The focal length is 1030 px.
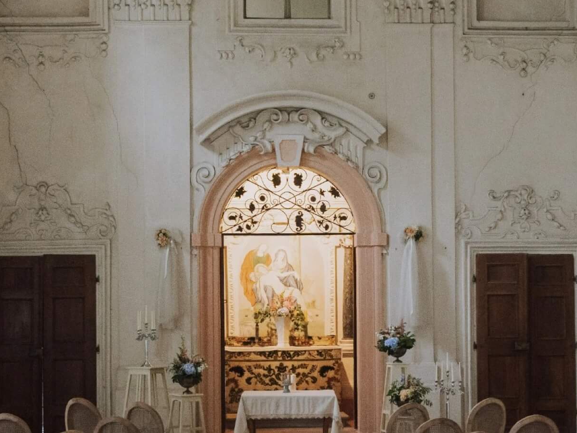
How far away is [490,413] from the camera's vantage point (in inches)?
308

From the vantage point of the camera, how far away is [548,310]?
13.2m

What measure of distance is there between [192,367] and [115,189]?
2701mm

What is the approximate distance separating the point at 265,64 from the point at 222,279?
281cm

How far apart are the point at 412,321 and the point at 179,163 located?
3554 mm

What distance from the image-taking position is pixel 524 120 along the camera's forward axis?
1336cm

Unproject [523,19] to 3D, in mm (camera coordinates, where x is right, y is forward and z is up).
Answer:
(3054, 13516, 2554)

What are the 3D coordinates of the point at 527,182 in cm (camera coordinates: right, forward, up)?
(307, 1329, 43)

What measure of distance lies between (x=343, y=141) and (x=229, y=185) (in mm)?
1558

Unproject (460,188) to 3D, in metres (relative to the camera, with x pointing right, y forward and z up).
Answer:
(2.20, 13.26, 0.36)

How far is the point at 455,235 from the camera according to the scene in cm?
1319

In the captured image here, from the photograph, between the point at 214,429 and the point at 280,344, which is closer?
the point at 214,429

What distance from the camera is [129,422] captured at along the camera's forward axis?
7.28m

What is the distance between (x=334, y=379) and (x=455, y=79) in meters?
4.76

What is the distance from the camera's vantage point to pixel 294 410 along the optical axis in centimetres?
1094

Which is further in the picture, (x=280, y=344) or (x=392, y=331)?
(x=280, y=344)

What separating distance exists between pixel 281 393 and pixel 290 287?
454 cm

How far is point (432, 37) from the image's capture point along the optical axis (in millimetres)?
13336

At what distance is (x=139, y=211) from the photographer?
13.1 meters

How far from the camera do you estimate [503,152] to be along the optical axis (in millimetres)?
13309
